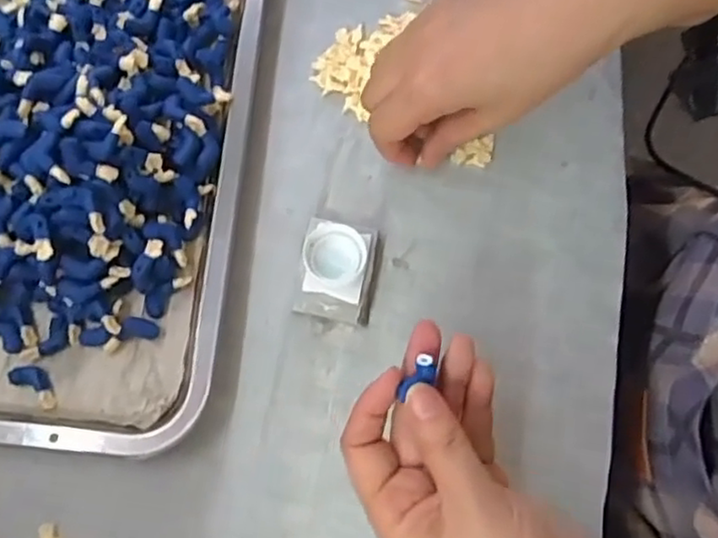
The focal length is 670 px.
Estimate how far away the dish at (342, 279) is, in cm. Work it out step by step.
Edge pixels: (347, 224), (328, 320)
Actual span ≈ 5.1 cm
Span in the image = sqrt((347 - 328)^2 + (320 - 224)^2) = 98 px
Distance = focal length * actual span / span in the image = 670 * 5.1 / 98 = 34.9 cm
